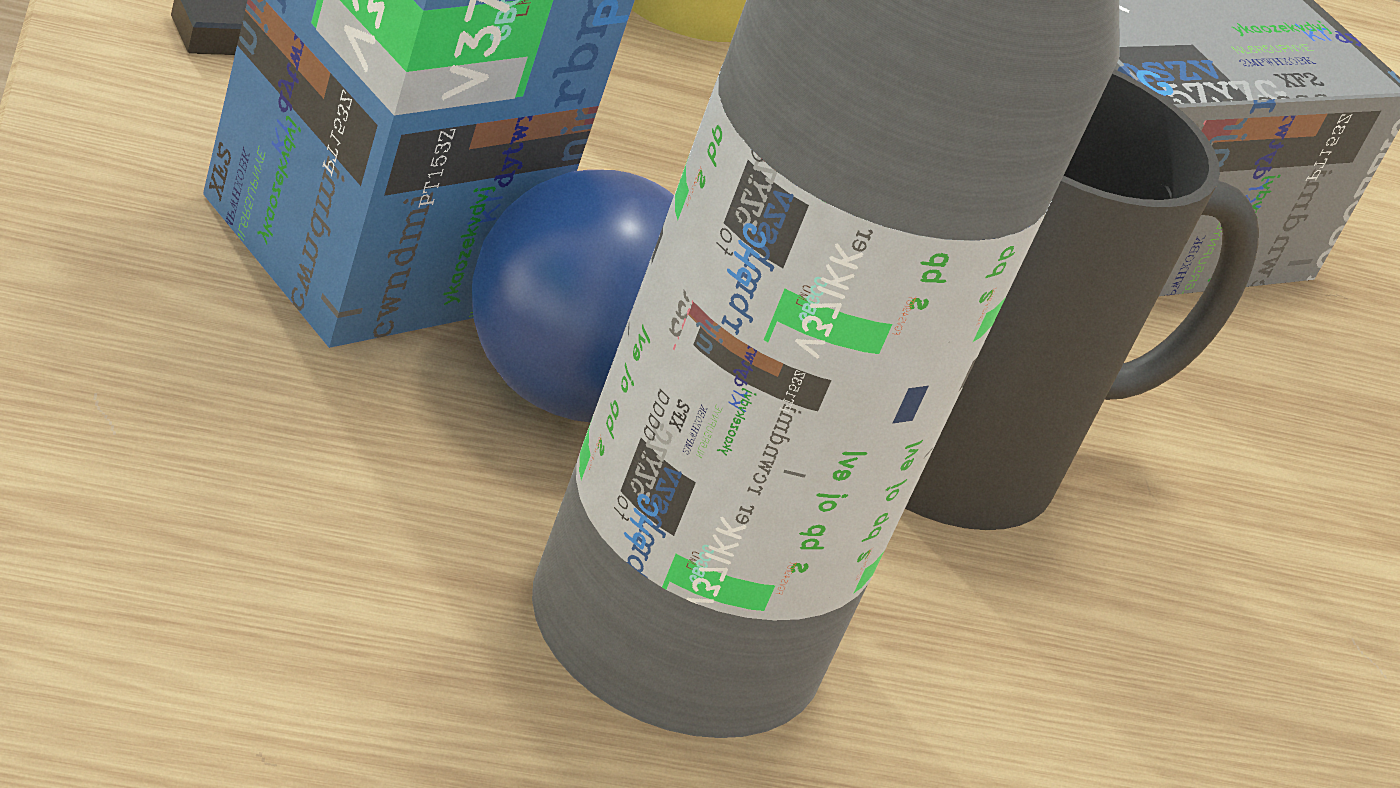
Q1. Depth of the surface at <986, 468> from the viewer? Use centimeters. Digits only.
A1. 67.8

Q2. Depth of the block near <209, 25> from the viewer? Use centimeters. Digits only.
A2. 75.0

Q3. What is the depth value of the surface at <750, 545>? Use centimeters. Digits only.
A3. 55.9

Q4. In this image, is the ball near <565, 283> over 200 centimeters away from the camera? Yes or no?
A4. No

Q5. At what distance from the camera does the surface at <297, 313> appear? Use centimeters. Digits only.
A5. 67.4

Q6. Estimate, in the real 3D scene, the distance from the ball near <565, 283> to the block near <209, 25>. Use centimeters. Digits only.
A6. 18.3

